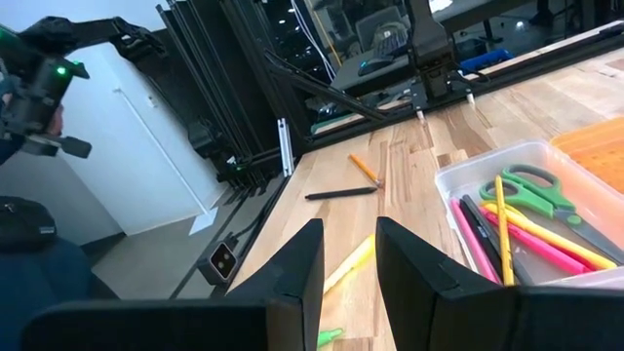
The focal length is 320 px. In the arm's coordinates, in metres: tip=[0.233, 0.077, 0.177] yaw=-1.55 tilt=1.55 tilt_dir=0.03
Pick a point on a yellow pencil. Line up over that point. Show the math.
Yellow pencil: pixel (505, 247)
Where the gripper would land: below the picture
Gap right in the picture ≈ 0.098 m
Gap up in the picture ≈ 0.150 m
Picture right, in the arm's axes = (cos(yaw), sin(yaw)) = (cos(-1.55), sin(-1.55)) = (0.021, -1.000)
Picture up, in the arm's axes = (-sin(yaw), cos(yaw)) = (1.000, 0.021)
Move = gap right × picture right + gap up × picture up = 0.098 × (0.021, -1.000) + 0.150 × (1.000, 0.021) = (0.152, -0.095) m
New position = tip + move = (0.233, 0.077) + (0.152, -0.095) = (0.385, -0.018) m
Distance to move = √(0.152² + (-0.095)²) = 0.179 m
Lined up already (within 0.02 m)? 0.179 ≥ 0.02, so no
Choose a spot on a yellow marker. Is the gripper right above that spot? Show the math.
Yellow marker: pixel (365, 249)
Where the gripper would land: below the picture
Gap right in the picture ≈ -0.033 m
Gap up in the picture ≈ 0.237 m
Picture right, in the arm's axes = (cos(yaw), sin(yaw)) = (cos(-1.55), sin(-1.55)) = (0.021, -1.000)
Picture up, in the arm's axes = (-sin(yaw), cos(yaw)) = (1.000, 0.021)
Move = gap right × picture right + gap up × picture up = -0.033 × (0.021, -1.000) + 0.237 × (1.000, 0.021) = (0.236, 0.038) m
New position = tip + move = (0.233, 0.077) + (0.236, 0.038) = (0.469, 0.115) m
Distance to move = √(0.236² + 0.038²) = 0.239 m
Lined up (within 0.02 m)? 0.239 ≥ 0.02, so no
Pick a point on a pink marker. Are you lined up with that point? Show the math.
Pink marker: pixel (484, 264)
Where the gripper would land: below the picture
Gap right in the picture ≈ 0.074 m
Gap up in the picture ≈ 0.147 m
Picture right, in the arm's axes = (cos(yaw), sin(yaw)) = (cos(-1.55), sin(-1.55)) = (0.021, -1.000)
Picture up, in the arm's axes = (-sin(yaw), cos(yaw)) = (1.000, 0.021)
Move = gap right × picture right + gap up × picture up = 0.074 × (0.021, -1.000) + 0.147 × (1.000, 0.021) = (0.149, -0.071) m
New position = tip + move = (0.233, 0.077) + (0.149, -0.071) = (0.382, 0.006) m
Distance to move = √(0.149² + (-0.071)²) = 0.165 m
Lined up (within 0.02 m)? 0.165 ≥ 0.02, so no
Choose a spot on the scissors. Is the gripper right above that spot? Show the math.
Scissors: pixel (542, 199)
Where the gripper would land: below the picture
Gap right in the picture ≈ 0.164 m
Gap up in the picture ≈ 0.203 m
Picture right, in the arm's axes = (cos(yaw), sin(yaw)) = (cos(-1.55), sin(-1.55)) = (0.021, -1.000)
Picture up, in the arm's axes = (-sin(yaw), cos(yaw)) = (1.000, 0.021)
Move = gap right × picture right + gap up × picture up = 0.164 × (0.021, -1.000) + 0.203 × (1.000, 0.021) = (0.206, -0.160) m
New position = tip + move = (0.233, 0.077) + (0.206, -0.160) = (0.439, -0.083) m
Distance to move = √(0.206² + (-0.160)²) = 0.261 m
Lined up (within 0.02 m)? 0.261 ≥ 0.02, so no
